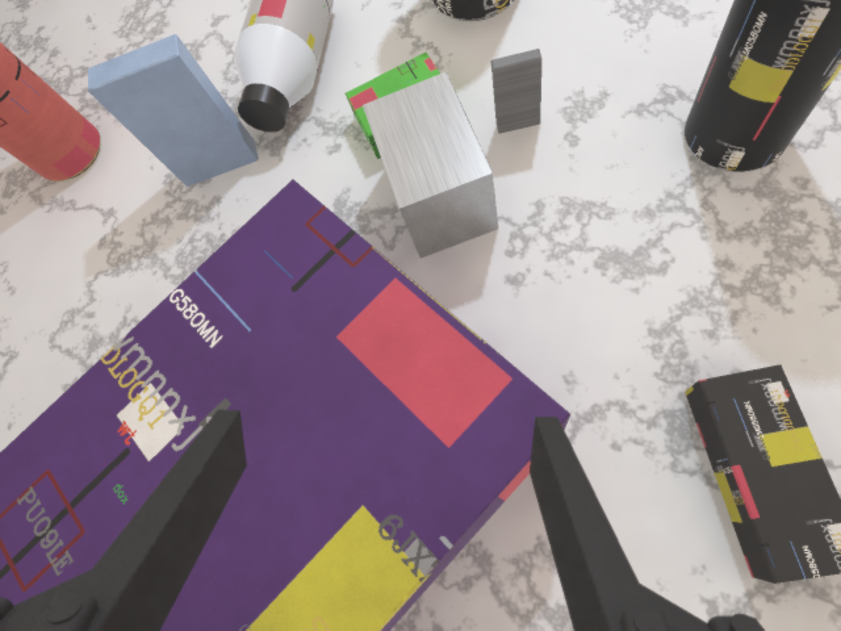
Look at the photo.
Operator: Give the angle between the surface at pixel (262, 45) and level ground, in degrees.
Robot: About 29°.
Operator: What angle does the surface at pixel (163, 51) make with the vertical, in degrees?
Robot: About 89°.
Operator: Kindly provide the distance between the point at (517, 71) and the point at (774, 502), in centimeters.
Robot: About 23.8 centimetres.
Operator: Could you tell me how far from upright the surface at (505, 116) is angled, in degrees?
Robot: About 0°.
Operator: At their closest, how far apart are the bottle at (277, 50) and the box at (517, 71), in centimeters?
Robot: About 12.5 centimetres.
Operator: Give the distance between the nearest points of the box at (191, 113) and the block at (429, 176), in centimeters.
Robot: About 9.3 centimetres.
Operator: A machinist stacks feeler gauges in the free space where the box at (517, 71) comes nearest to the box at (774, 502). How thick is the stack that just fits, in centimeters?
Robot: About 17.9 centimetres.
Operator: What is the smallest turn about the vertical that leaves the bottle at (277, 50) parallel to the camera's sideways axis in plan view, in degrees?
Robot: About 83°.
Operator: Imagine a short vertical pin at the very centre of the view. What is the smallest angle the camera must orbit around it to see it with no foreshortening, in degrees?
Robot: About 66°.
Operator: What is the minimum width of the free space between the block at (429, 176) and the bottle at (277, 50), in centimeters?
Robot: About 6.8 centimetres.
